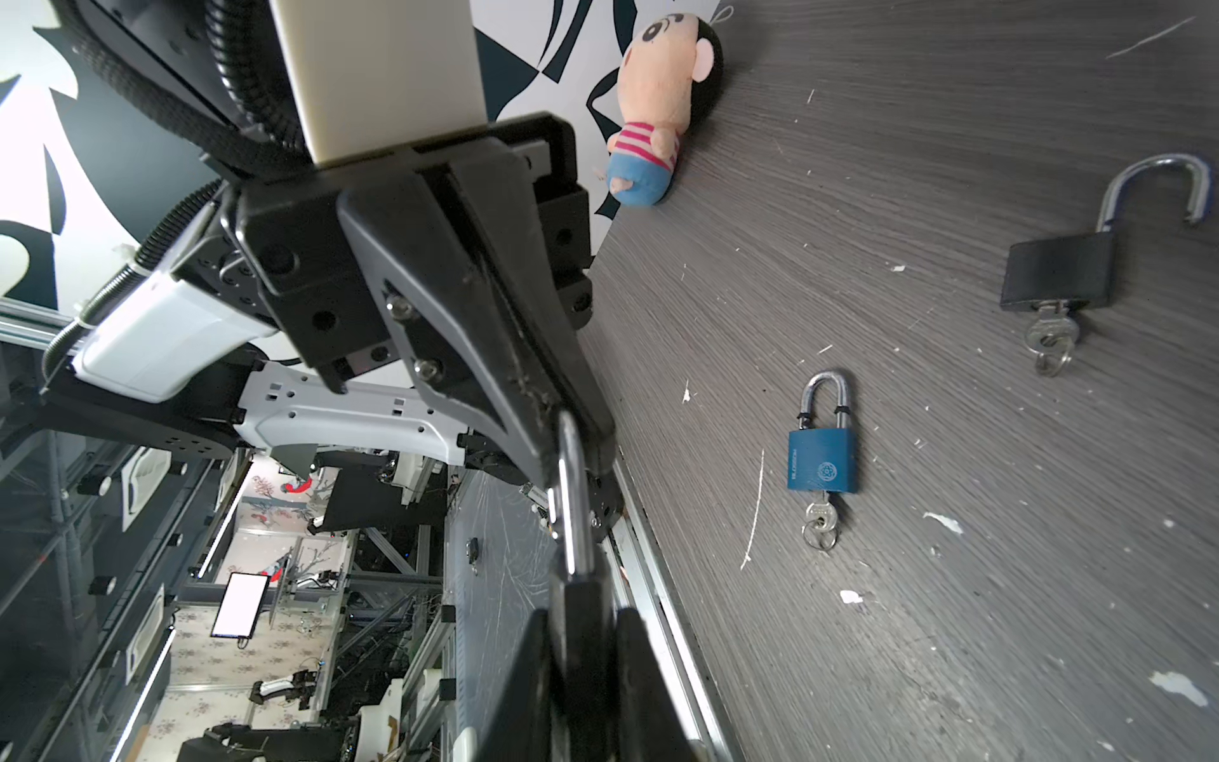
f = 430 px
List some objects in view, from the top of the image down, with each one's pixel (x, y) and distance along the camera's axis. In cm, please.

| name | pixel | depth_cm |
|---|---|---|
| plush doll | [670, 76] | 42.2 |
| silver key | [1053, 337] | 18.5 |
| blue padlock | [821, 460] | 25.0 |
| silver key | [819, 531] | 25.2 |

